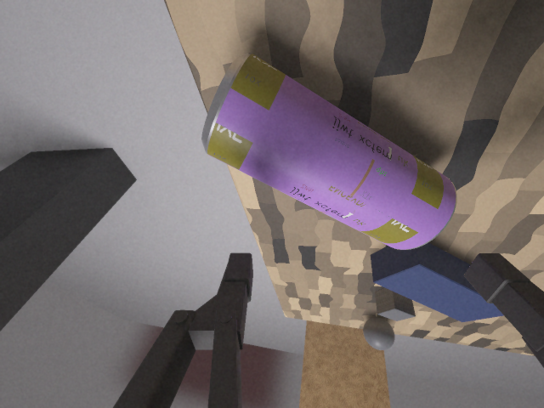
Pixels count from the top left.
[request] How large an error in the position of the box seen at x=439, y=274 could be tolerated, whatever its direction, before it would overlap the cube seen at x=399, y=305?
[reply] around 3.0 centimetres
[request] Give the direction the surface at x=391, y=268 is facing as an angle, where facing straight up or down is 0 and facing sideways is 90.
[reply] around 90°
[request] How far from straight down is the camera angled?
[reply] around 49°
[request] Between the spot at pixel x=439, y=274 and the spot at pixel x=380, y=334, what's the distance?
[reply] around 18.8 centimetres
